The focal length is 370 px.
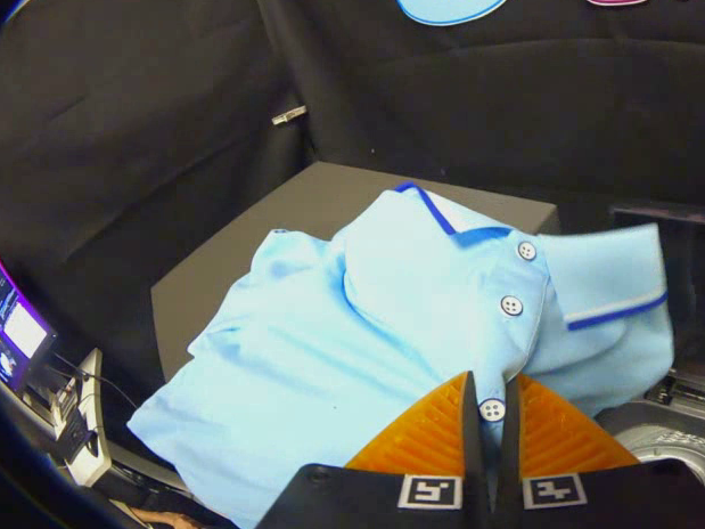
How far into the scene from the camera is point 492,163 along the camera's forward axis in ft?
2.420

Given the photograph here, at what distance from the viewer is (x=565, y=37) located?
15.80 inches

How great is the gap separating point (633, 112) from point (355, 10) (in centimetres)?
66.4

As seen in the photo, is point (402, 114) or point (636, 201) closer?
point (636, 201)

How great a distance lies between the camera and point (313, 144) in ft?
3.665

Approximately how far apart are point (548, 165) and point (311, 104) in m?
0.727

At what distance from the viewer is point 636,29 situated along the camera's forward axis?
30.0 centimetres

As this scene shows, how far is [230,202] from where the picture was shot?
3.643 ft

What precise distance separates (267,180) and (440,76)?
669 millimetres

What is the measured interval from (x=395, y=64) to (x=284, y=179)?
57.2 cm

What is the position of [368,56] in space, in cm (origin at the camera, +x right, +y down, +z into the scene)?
(-0.7, -55.7, 75.3)

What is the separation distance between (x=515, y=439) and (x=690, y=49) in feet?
1.945

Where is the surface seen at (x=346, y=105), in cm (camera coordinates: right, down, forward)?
(-4.7, -49.9, 95.4)

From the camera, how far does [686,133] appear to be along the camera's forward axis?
35.5cm

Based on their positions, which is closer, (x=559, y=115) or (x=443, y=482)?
(x=443, y=482)

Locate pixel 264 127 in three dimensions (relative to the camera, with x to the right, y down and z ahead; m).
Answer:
(-0.305, -0.455, 1.048)

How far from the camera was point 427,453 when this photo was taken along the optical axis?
0.090 meters

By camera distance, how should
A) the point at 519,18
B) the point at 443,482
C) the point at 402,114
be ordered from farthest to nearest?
1. the point at 402,114
2. the point at 519,18
3. the point at 443,482

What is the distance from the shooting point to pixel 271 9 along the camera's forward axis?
0.844 metres

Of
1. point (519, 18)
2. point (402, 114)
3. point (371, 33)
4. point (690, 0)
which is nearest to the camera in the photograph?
point (690, 0)

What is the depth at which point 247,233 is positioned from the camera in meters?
0.452

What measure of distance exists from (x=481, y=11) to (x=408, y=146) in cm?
46.2

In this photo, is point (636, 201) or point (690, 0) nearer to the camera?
point (690, 0)
